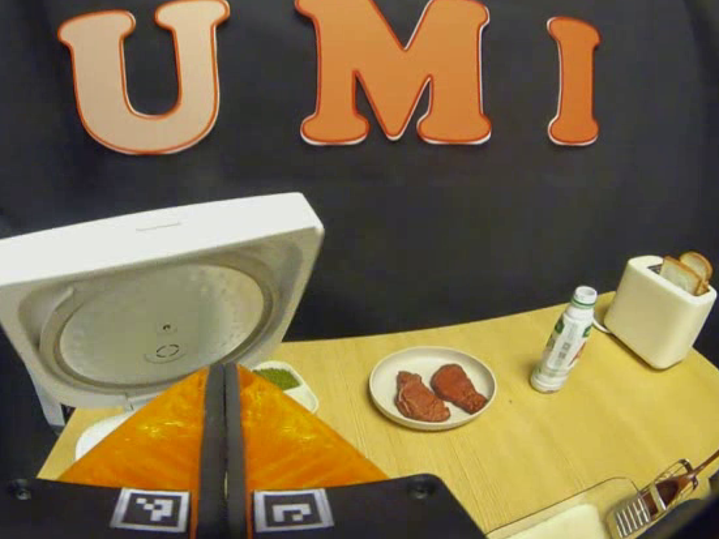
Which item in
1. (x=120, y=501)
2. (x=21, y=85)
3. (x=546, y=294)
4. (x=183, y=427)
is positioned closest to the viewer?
(x=120, y=501)

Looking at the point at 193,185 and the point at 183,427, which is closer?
the point at 183,427

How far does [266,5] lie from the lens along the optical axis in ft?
1.830

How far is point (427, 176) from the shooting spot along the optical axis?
763 mm

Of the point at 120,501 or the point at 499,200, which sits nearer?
the point at 120,501

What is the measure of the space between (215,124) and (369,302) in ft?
1.649

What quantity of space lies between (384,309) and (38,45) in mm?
944

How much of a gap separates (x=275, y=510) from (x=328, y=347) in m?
0.717

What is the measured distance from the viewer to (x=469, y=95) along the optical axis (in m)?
0.702

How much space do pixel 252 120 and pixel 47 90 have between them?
1.381ft

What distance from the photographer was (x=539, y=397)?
631 millimetres

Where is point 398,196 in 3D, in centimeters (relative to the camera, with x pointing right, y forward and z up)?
(7.6, 77.0, 15.0)

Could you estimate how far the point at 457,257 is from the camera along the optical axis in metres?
0.859

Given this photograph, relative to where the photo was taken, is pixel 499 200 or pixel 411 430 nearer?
pixel 411 430

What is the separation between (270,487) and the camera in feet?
0.292

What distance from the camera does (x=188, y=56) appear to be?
57.5 centimetres

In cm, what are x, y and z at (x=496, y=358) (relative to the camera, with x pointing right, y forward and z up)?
(26.7, 74.7, -19.3)

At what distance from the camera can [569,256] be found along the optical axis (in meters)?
0.925

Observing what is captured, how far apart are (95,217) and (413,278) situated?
66.2cm

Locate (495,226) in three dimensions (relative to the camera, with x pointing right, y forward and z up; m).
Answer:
(0.289, 0.842, 0.088)

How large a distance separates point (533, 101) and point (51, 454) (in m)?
1.071

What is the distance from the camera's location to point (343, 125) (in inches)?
27.08

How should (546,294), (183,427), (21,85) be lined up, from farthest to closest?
(546,294)
(21,85)
(183,427)
